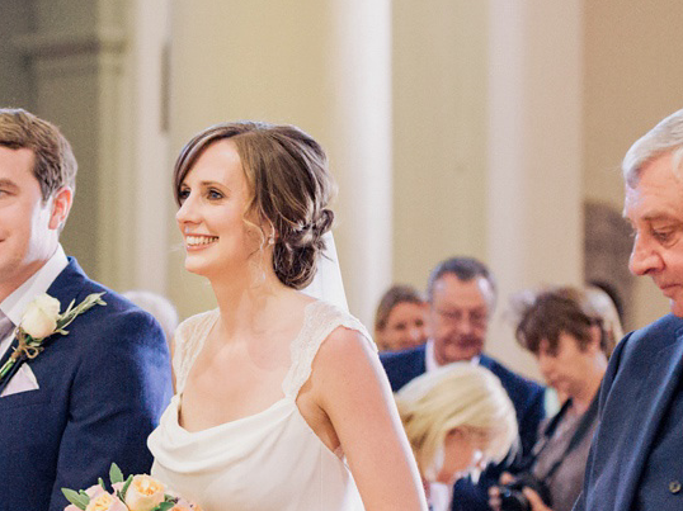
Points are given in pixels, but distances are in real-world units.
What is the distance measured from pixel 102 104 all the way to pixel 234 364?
9589 mm

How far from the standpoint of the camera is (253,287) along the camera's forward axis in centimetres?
332

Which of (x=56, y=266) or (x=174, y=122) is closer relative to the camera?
(x=56, y=266)

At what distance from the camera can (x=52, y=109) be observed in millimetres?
13261

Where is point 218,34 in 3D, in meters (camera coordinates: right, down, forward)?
(-0.51, -0.91, 6.92)

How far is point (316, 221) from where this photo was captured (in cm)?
329

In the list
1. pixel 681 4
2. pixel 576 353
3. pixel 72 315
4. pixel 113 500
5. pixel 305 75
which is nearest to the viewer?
pixel 113 500

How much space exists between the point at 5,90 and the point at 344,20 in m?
7.38

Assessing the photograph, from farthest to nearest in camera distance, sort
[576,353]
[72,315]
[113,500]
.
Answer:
[576,353] → [72,315] → [113,500]

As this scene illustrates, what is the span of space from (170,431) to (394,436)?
0.47 meters

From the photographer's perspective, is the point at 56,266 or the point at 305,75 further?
the point at 305,75

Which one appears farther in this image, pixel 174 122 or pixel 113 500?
pixel 174 122

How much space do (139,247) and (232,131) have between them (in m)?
9.34

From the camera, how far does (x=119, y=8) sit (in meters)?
12.7

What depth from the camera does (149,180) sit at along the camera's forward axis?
1259cm

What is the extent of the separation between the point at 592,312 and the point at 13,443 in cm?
282

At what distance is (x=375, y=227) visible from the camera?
7.34 m

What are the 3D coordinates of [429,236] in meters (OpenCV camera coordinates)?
(0.63, -0.13, 11.92)

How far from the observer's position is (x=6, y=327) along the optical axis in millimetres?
3627

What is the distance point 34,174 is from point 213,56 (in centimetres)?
341

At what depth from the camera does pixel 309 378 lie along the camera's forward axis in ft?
10.3

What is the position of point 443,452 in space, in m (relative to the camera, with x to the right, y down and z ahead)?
(0.29, 0.56, 4.74)

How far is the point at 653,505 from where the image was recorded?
3.02 meters
